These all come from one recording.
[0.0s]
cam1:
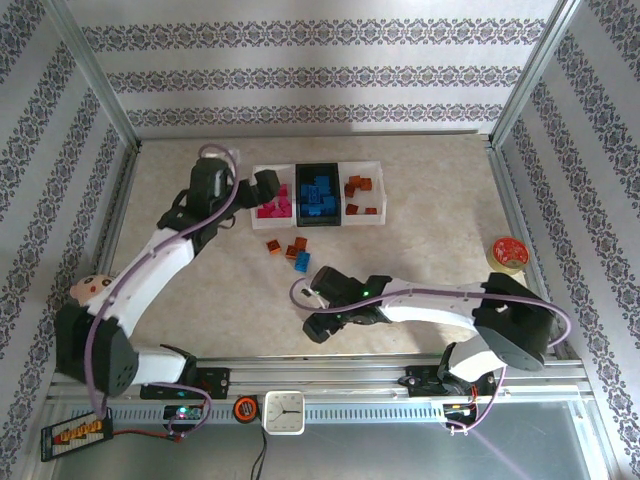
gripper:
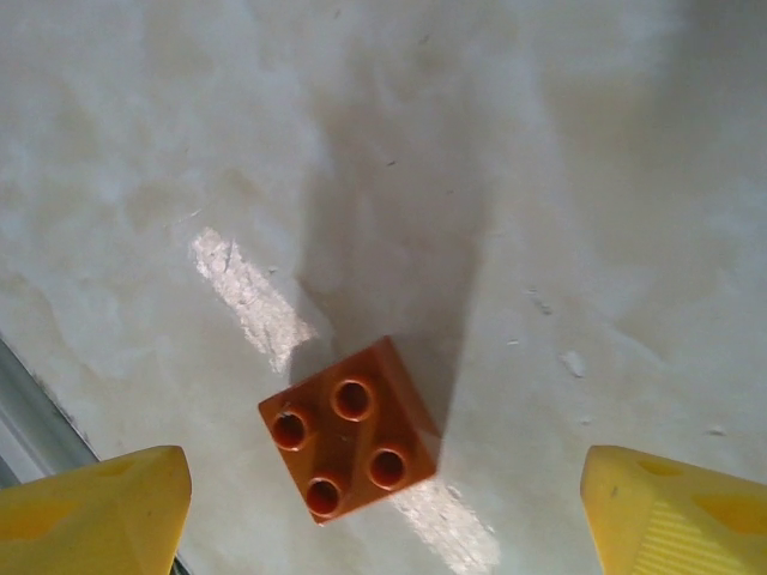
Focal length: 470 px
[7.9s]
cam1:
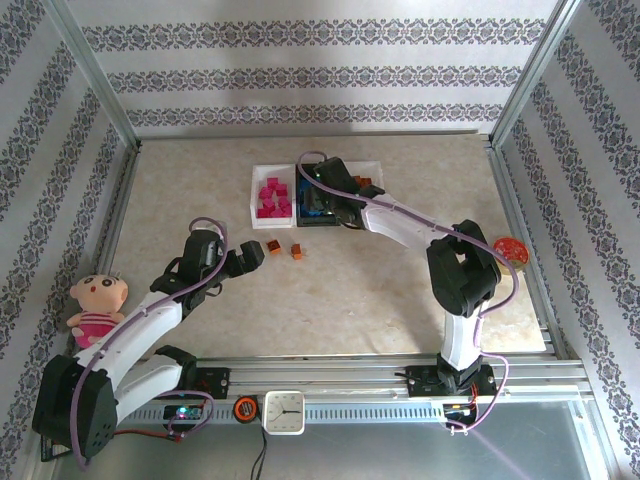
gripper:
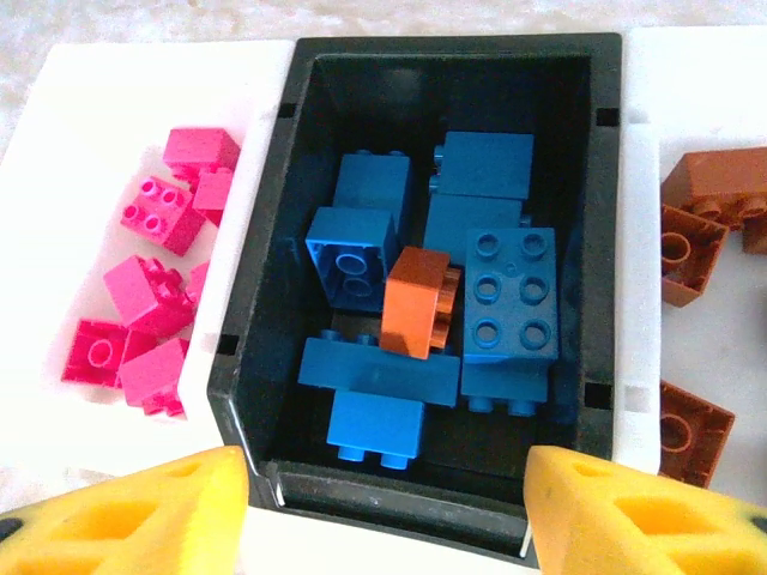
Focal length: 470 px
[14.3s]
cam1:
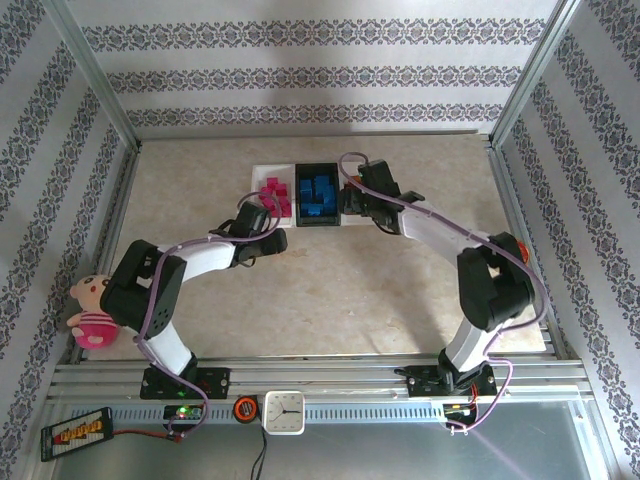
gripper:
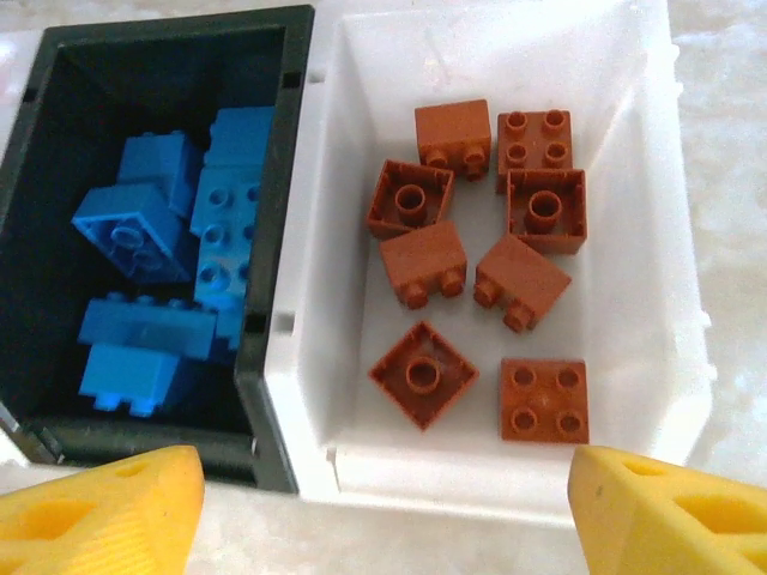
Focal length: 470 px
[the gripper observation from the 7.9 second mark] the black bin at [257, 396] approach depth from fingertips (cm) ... 6.2
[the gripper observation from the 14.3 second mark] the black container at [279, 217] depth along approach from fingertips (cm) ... 8.0
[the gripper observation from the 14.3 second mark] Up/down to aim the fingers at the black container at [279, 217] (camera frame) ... up
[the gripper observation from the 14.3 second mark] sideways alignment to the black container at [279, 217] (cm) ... 3.4 to the left
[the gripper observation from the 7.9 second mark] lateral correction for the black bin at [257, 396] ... left
